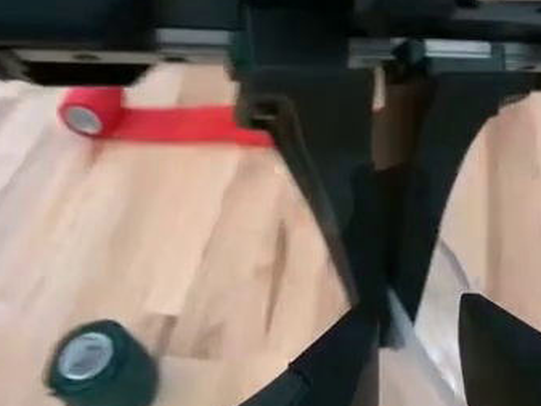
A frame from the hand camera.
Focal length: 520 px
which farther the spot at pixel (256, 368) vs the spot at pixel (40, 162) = the spot at pixel (40, 162)
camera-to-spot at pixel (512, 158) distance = 42 cm
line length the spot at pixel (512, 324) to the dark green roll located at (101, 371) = 29 cm
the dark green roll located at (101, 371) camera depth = 32 cm
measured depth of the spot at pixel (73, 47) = 11 cm
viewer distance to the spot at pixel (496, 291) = 35 cm
